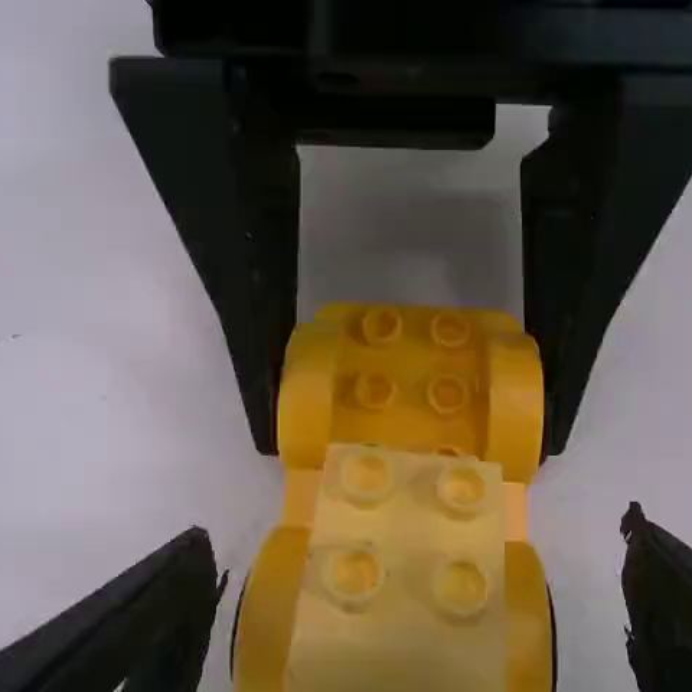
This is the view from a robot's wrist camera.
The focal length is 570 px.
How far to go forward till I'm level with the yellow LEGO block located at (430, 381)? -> 38 mm
